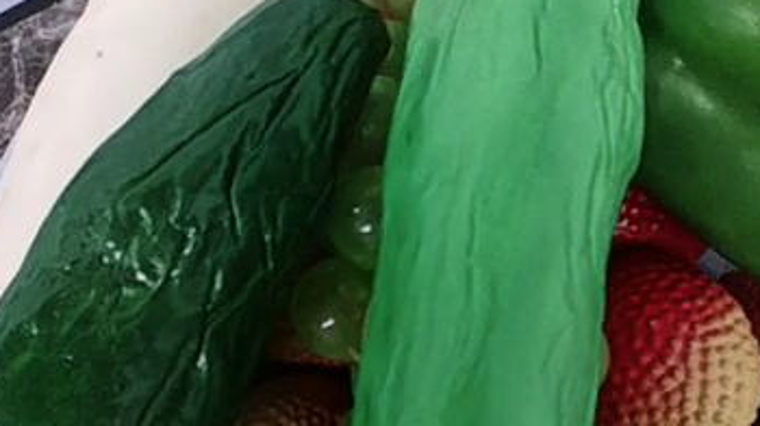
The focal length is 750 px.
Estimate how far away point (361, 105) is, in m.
0.112
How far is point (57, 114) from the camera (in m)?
0.131
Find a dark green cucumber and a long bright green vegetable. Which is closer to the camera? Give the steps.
Dark green cucumber: at (103, 379), depth ≈ 9.6 cm
Long bright green vegetable: at (517, 118), depth ≈ 7.1 cm
Depths: 7.1 < 9.6
Closer to the camera: long bright green vegetable
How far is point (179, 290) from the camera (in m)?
0.098
